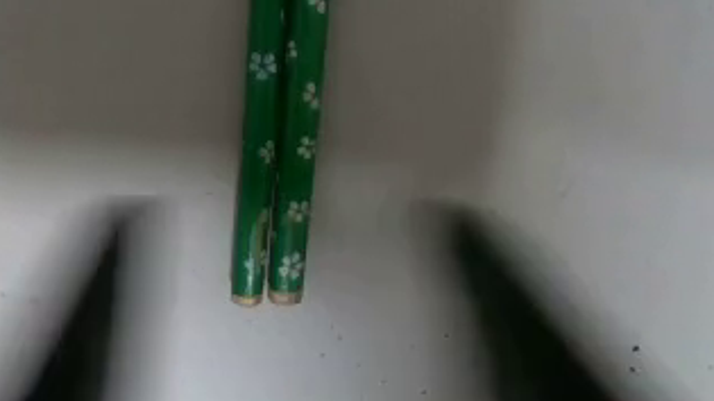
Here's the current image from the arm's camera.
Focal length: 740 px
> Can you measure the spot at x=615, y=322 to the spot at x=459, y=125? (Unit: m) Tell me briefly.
Best guess: 0.06 m.
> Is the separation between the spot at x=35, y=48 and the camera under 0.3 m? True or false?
true
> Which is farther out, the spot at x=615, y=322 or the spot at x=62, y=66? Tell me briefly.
Looks like the spot at x=615, y=322.
